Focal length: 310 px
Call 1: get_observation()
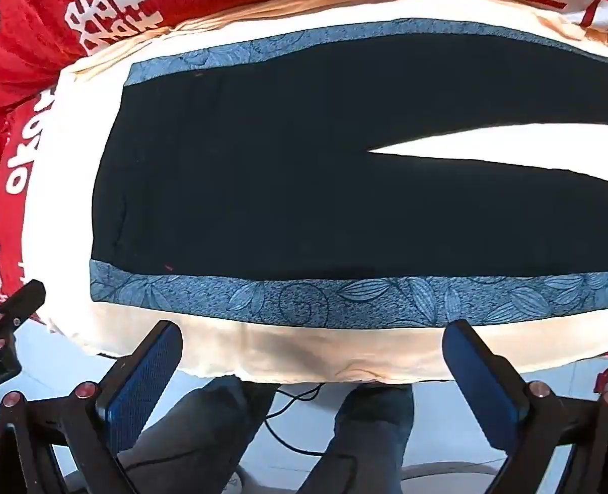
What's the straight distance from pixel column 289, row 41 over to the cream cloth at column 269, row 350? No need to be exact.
34 centimeters

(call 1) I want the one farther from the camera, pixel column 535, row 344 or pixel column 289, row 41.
pixel column 289, row 41

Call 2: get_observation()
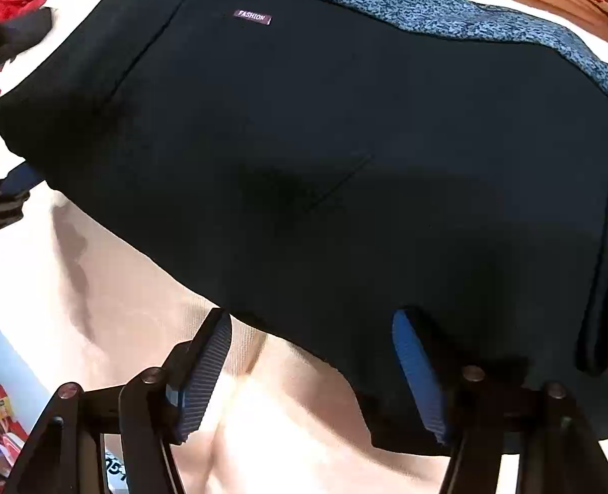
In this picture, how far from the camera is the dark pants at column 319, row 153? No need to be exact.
11 centimeters

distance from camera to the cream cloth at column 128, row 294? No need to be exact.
17 centimeters

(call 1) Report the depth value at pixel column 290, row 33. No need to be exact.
31 centimeters

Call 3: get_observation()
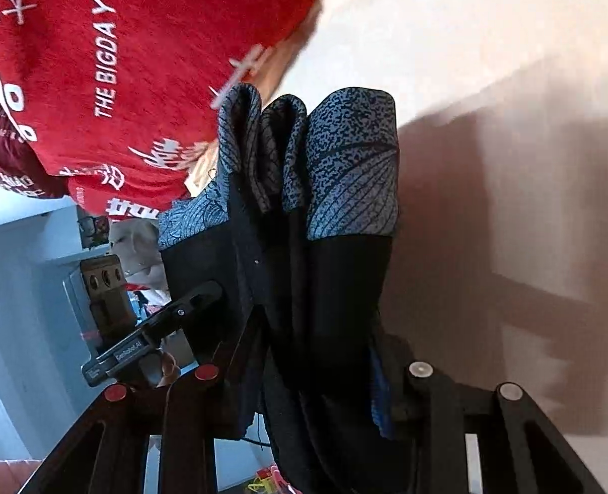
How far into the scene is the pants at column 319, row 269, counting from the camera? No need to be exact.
11 centimeters

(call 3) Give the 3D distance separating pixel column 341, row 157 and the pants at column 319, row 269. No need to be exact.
4 centimeters

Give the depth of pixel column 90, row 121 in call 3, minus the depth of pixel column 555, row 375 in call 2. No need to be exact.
37 centimeters

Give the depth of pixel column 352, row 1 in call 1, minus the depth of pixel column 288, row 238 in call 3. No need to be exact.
19 centimeters

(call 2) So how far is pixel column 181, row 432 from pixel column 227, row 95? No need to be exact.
13 centimeters

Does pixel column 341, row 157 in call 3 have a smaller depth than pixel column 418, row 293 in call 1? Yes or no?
yes

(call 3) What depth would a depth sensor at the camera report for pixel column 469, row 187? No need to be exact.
17 centimeters

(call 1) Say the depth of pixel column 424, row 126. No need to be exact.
28 centimeters

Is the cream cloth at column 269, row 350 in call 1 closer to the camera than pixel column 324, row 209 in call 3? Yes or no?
no

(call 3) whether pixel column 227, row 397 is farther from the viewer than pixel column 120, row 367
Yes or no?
no

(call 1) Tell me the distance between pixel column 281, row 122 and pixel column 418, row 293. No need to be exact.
21 centimeters

